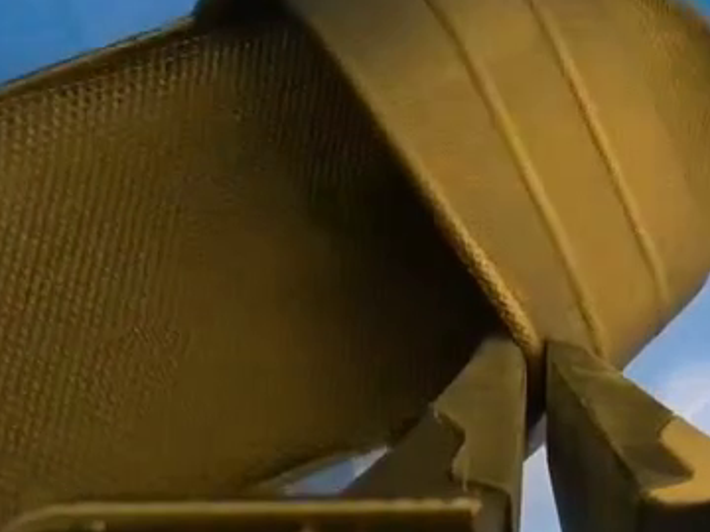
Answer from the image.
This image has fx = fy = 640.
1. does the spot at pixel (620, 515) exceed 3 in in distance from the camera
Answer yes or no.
no
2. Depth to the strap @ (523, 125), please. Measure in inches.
4.5 in
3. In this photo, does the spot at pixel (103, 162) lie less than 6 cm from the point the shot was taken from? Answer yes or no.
no
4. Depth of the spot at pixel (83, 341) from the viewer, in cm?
12.7 cm
